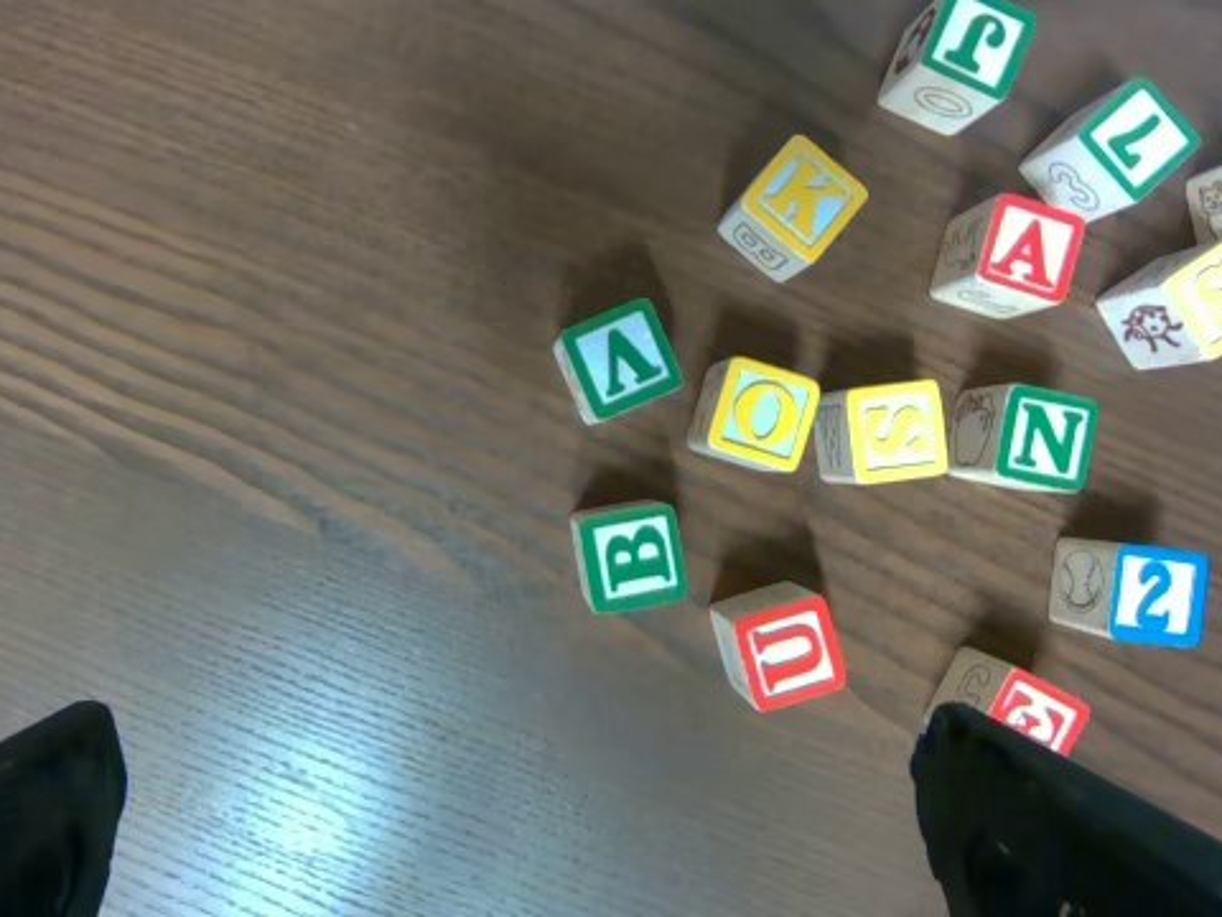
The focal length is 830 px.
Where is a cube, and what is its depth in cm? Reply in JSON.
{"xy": [798, 205], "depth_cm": 25.6}
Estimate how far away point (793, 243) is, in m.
0.256
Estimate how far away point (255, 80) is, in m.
0.283
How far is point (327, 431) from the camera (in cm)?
28.3
